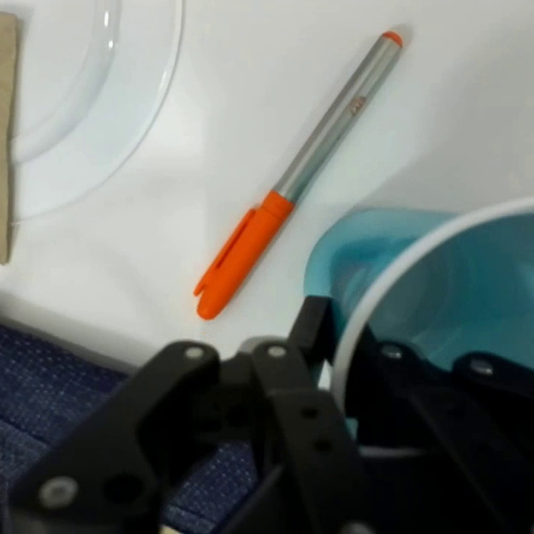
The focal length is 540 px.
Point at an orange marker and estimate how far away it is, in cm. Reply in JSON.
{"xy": [251, 238], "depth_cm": 23.0}
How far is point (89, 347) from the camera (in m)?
0.256
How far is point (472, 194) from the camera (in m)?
0.233
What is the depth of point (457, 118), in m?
0.225
